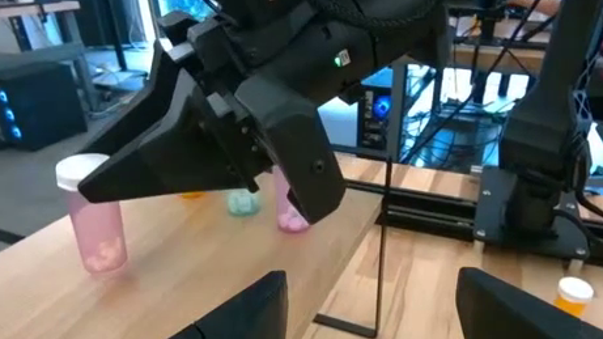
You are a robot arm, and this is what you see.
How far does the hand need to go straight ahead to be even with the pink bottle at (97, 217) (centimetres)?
About 10.6cm, forward only.
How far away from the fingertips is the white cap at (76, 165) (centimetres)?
16.7cm in a straight line.
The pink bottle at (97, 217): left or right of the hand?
I'm going with left.
